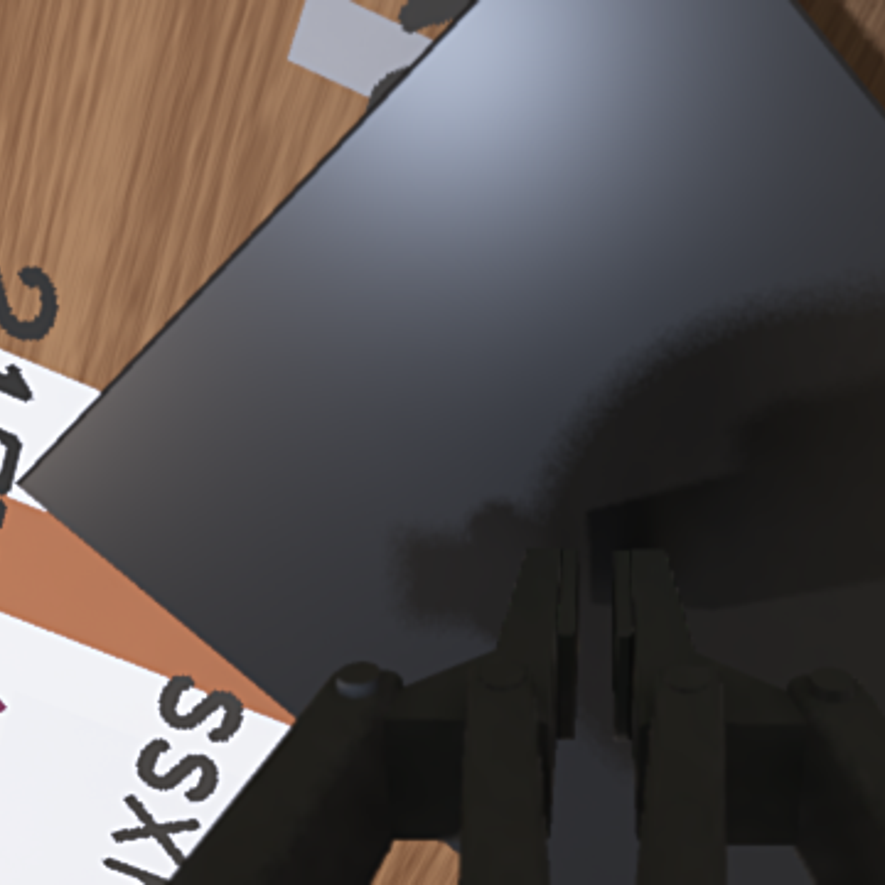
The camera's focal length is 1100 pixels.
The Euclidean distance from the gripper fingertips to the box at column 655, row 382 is 31 millimetres.
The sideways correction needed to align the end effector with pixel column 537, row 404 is 8 millimetres to the left.
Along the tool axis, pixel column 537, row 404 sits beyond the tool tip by 7 millimetres.
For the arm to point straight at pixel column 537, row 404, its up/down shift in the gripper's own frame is 26 millimetres up.
